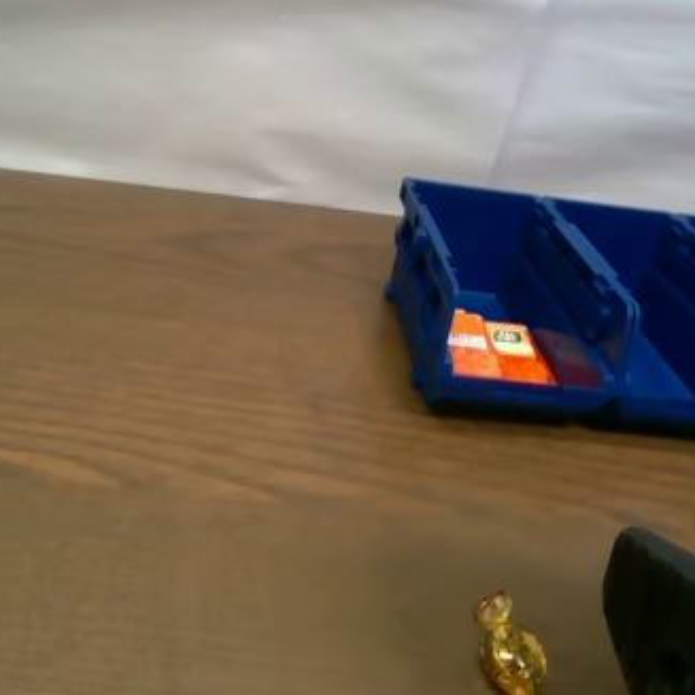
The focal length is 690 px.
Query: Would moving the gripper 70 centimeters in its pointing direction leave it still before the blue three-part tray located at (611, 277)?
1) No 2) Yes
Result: 1
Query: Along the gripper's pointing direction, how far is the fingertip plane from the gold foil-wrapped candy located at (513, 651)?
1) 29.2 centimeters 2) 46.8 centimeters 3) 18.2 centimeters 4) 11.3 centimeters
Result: 4
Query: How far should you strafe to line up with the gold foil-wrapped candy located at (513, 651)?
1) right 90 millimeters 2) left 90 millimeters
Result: 1
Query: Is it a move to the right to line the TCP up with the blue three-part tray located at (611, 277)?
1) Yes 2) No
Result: 1
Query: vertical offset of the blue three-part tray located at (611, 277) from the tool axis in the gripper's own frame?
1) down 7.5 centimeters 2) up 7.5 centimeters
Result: 1
